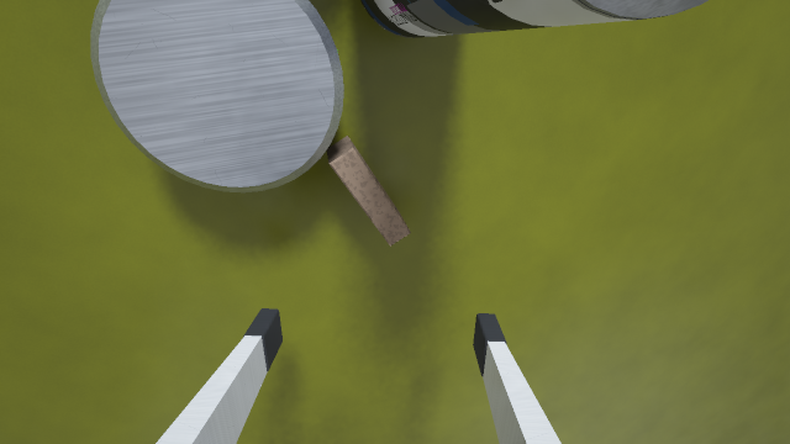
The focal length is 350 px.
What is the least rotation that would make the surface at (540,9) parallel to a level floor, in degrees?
approximately 90 deg
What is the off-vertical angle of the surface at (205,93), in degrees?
approximately 90 deg
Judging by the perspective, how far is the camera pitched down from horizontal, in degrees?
approximately 60 deg
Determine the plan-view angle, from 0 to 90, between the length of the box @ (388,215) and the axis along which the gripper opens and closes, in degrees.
approximately 59 deg
